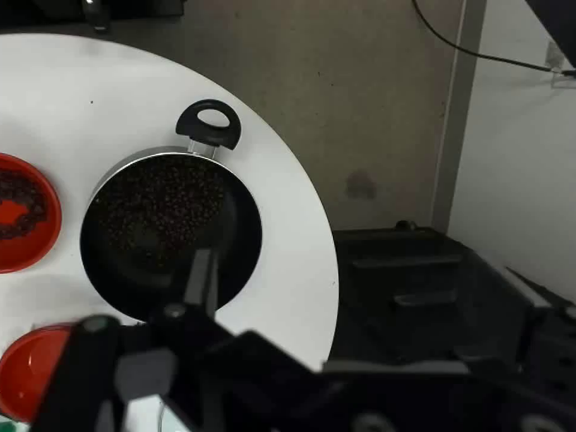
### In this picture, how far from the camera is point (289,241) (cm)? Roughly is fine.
73

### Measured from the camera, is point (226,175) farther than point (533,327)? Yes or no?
Yes

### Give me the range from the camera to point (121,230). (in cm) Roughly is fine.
62

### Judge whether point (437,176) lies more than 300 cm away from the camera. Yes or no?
No

